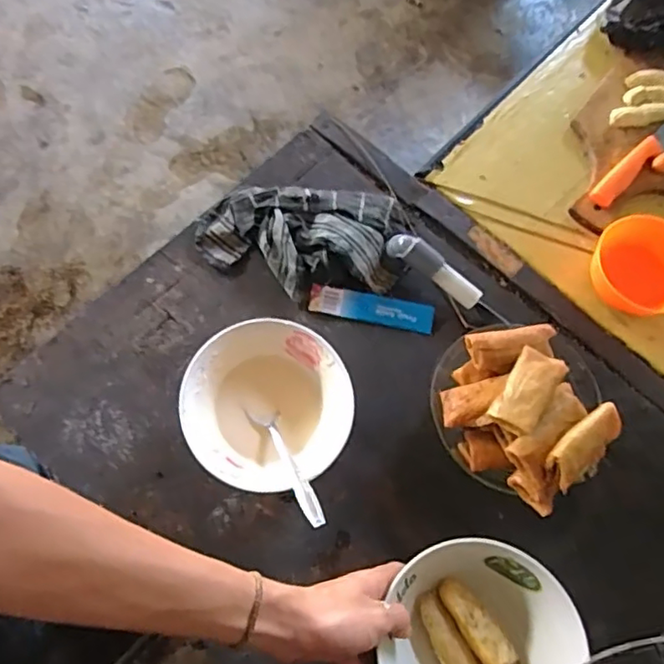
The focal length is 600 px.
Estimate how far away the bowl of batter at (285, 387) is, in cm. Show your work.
Edges: (177, 405), (354, 405)
True size ≈ 17.1 cm
Size in the image = 354 - 177 = 177 px
Depth = focal length * true size / size in the image = 600 * 17.1 / 177 = 58.0 cm
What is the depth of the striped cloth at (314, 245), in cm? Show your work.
Edges: (195, 246), (400, 261)
True size ≈ 22.3 cm
Size in the image = sqrt((400 - 195)^2 + (261 - 246)^2) = 206 px
Depth = focal length * true size / size in the image = 600 * 22.3 / 206 = 65.0 cm
